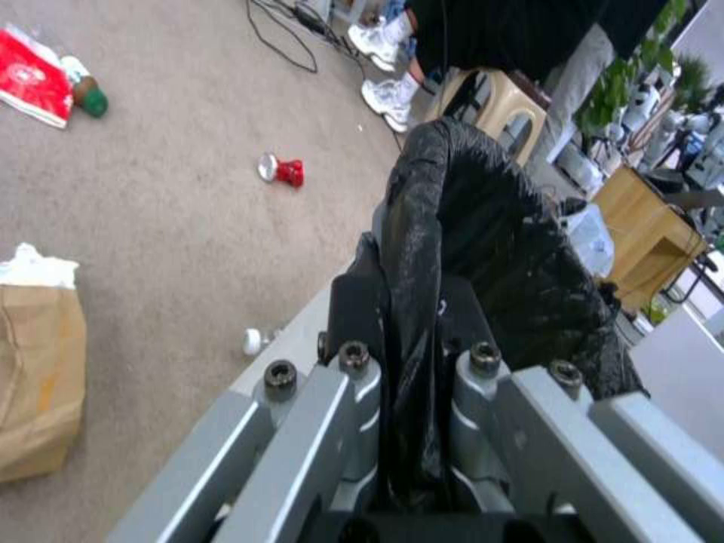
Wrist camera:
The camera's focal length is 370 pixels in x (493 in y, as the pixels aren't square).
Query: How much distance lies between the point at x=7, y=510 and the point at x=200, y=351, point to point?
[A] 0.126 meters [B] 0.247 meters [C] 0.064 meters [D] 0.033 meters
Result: B
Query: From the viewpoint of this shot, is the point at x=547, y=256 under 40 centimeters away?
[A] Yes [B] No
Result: A
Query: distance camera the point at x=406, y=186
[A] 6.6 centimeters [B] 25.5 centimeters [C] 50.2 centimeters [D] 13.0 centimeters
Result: D
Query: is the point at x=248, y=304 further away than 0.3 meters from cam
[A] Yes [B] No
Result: A
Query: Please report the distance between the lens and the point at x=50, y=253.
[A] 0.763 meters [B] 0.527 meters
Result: B
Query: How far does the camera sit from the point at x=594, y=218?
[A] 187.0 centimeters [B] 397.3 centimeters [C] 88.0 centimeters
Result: A
